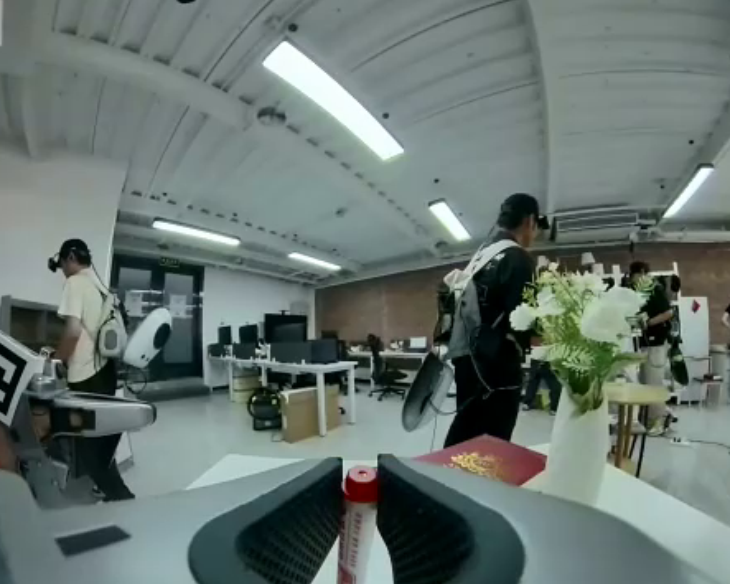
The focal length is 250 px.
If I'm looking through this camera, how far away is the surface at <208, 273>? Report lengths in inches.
~183.0 in.
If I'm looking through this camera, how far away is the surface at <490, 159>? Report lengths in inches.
~98.1 in.
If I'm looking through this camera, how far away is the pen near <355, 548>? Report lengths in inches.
~3.2 in.
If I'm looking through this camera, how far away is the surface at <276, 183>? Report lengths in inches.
~112.6 in.
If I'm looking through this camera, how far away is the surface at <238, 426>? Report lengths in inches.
~98.2 in.
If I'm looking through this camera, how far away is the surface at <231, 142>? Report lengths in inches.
~83.3 in.
